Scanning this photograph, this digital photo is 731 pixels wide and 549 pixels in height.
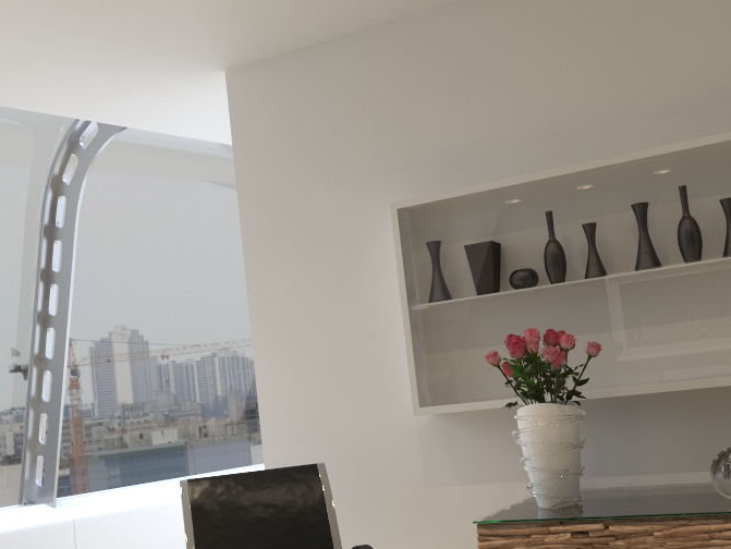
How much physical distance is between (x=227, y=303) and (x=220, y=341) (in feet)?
1.03

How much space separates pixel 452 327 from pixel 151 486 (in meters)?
3.94

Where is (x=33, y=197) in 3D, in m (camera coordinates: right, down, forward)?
(-2.20, -0.51, 6.39)

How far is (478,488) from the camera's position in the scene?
13.5ft

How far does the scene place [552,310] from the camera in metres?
3.84

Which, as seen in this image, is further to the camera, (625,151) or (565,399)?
(625,151)

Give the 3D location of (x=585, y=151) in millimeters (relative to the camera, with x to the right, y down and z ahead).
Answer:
(900, -500, 3990)

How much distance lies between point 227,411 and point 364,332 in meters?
3.84

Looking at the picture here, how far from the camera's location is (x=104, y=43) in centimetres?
432

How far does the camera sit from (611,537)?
3.08 meters

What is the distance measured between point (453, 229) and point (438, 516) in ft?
4.11

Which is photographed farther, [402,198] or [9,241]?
[9,241]

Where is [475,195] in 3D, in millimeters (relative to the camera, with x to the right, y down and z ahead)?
(454, -325, 4016)

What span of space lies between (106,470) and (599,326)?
4569 millimetres

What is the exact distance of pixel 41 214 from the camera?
6.47 meters

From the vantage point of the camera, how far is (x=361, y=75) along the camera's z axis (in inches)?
177

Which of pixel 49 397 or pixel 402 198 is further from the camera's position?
pixel 49 397

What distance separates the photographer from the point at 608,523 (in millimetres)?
3106

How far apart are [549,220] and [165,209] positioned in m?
4.04

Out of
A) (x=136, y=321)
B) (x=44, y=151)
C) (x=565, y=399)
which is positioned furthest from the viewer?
(x=136, y=321)

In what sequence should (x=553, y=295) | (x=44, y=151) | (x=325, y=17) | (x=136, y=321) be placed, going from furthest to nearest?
(x=136, y=321) → (x=44, y=151) → (x=325, y=17) → (x=553, y=295)

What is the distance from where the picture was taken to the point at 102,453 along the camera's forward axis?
7.06 metres

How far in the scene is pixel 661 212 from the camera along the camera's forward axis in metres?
3.67
